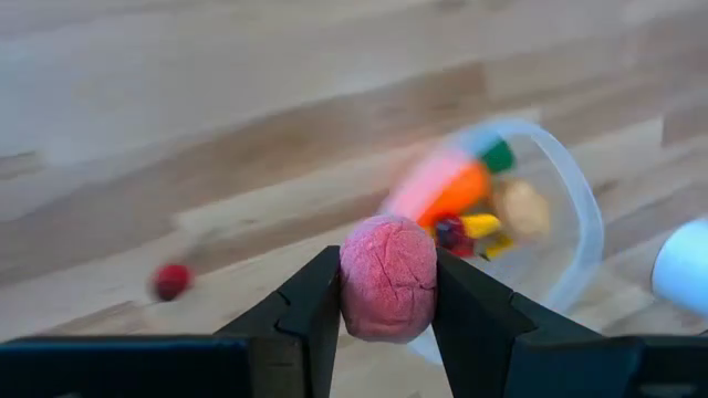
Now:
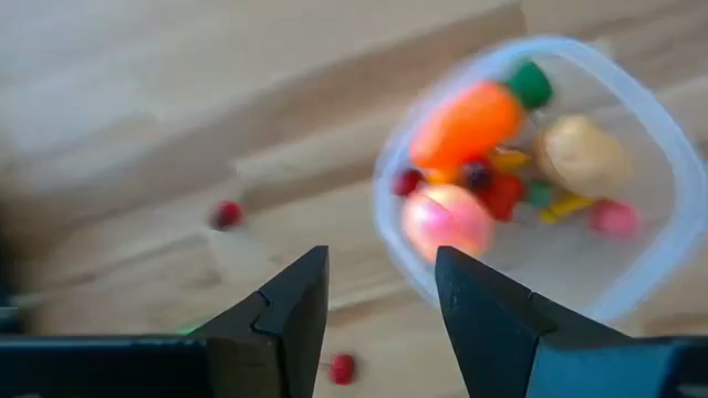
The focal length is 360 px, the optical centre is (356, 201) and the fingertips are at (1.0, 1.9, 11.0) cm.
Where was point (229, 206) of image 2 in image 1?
[177, 269]
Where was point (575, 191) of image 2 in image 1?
[513, 242]
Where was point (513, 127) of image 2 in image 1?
[481, 190]
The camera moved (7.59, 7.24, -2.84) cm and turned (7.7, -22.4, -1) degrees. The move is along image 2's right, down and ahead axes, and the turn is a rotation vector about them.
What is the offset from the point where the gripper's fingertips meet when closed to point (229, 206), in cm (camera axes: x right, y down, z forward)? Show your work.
Same point in image 1: (177, 269)
Lens distortion: small
Corrected for the turn = (177, 269) rotated by (-7.7, 22.4, 1) degrees = (326, 309)
Parallax in y = 309 - 206 = 103 px
Pixels from centre = 309 - 201 = 108 px
Depth = (focal length · move down - pixels from centre · move ahead) / parallax = (360 · 7.24 - 108 · (-2.84)) / 103 = (2606.4 - (-306.72)) / 103 = 2913.12 / 103 = 28.3 cm
Right of the camera = (x - centre x) · depth / focal length = (229 - 356) · 28.3 / 360 = -10.0 cm
Down from the camera = (y - centre y) · depth / focal length = (206 - 201) · 28.3 / 360 = 0.4 cm
From the fingertips = (right, down, depth) - fingertips = (-10.0, 0.4, 28.3) - (1.0, 1.9, 11.0) = (-11.0, -1.5, 17.3) cm
Would closing now pinch that exact spot? no
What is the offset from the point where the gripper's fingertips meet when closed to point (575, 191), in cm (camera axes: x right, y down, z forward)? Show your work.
Same point in image 1: (513, 242)
Lens distortion: small
Corrected for the turn = (513, 242) rotated by (-7.7, 22.4, 1) degrees = (737, 320)
Parallax in x = 737 - 575 = 162 px
Pixels from centre = 737 - 356 = 381 px
Depth = (focal length · move right - pixels from centre · move ahead) / parallax = (360 · 7.59 - 381 · (-2.84)) / 162 = (2732.4 - (-1082.04)) / 162 = 3814.44 / 162 = 23.5 cm
Right of the camera ≈ 14.5 cm
Down from the camera ≈ -0.7 cm
From the fingertips = (right, down, depth) - fingertips = (14.5, -0.7, 23.5) - (1.0, 1.9, 11.0) = (13.5, -2.6, 12.5) cm
Would closing now pinch that exact spot? no
